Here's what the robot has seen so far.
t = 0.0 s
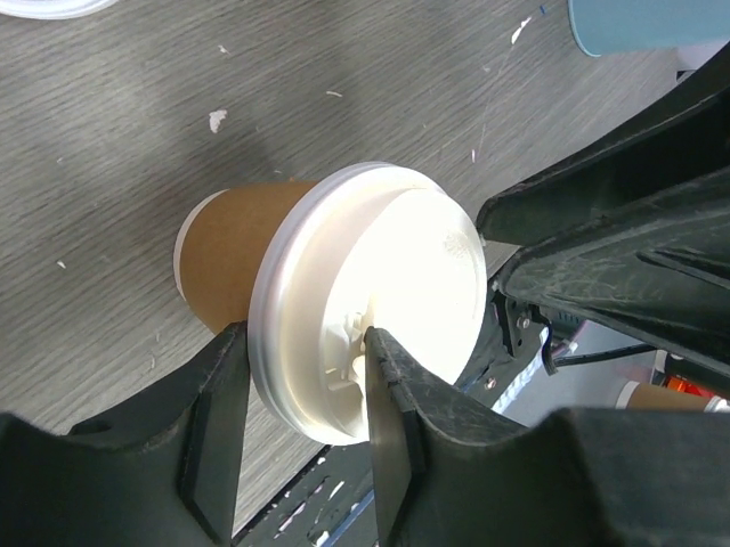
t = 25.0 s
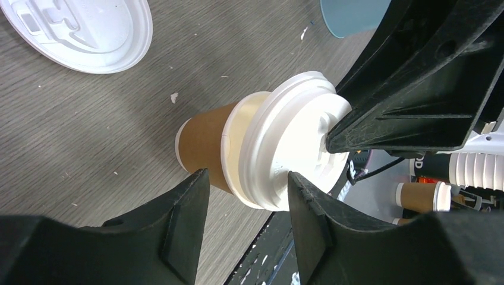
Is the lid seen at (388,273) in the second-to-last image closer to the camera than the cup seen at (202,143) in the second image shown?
yes
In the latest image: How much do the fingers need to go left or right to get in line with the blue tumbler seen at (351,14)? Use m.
right by 0.154 m
